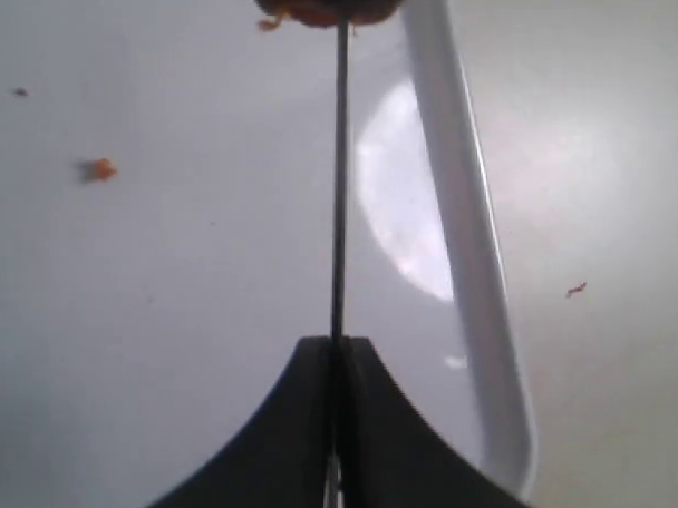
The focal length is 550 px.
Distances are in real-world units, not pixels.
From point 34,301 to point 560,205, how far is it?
0.219m

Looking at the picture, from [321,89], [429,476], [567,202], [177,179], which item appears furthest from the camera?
[567,202]

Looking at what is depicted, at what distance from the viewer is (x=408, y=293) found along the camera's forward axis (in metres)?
0.198

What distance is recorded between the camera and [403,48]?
202mm

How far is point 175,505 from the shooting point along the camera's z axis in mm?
61

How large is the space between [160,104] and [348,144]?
63 millimetres

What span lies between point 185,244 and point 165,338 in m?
0.026

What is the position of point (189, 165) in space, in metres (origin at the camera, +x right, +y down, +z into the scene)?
(-0.042, -0.025, 0.154)

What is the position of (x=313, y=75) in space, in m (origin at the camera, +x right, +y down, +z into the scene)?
(-0.008, -0.059, 0.179)

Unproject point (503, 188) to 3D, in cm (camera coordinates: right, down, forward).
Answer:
(7.0, -2.8, 23.4)

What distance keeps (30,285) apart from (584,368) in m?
0.233

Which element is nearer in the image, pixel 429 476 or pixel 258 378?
pixel 429 476

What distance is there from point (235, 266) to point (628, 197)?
0.228 m

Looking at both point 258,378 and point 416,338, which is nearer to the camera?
point 258,378

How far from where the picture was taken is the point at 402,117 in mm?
201

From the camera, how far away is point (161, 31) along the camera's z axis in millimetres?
151

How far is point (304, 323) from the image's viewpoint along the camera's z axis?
173 millimetres

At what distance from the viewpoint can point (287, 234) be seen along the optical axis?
6.71 inches

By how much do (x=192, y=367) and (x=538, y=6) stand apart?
22.5 cm

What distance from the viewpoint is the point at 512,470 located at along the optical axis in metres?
0.222

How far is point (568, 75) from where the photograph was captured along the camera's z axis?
0.876 ft

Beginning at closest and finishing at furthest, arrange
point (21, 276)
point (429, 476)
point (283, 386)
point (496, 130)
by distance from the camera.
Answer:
1. point (429, 476)
2. point (283, 386)
3. point (21, 276)
4. point (496, 130)
